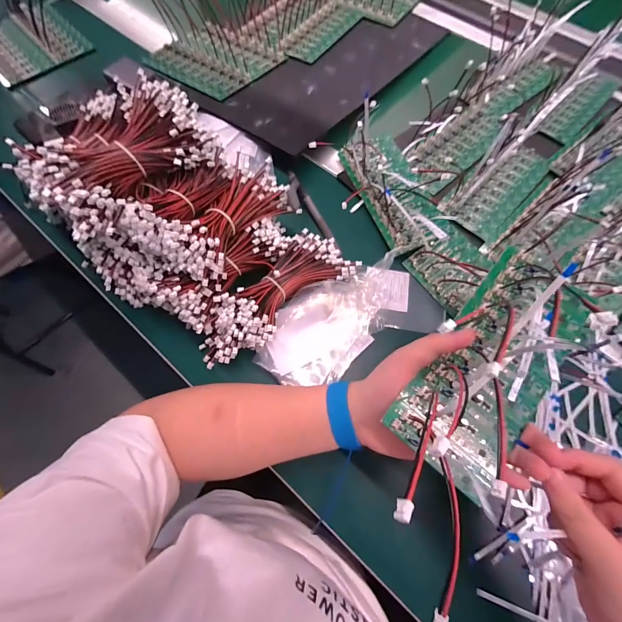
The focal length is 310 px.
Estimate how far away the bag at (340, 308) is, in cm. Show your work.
Endpoints: (407, 248), (277, 381)
Physical span ≈ 22.0 cm
Span in the image = sqrt((407 - 277)^2 + (381 - 248)^2) = 186 px
Depth = focal length * physical span / span in the image = 310 * 22.0 / 186 = 36.7 cm
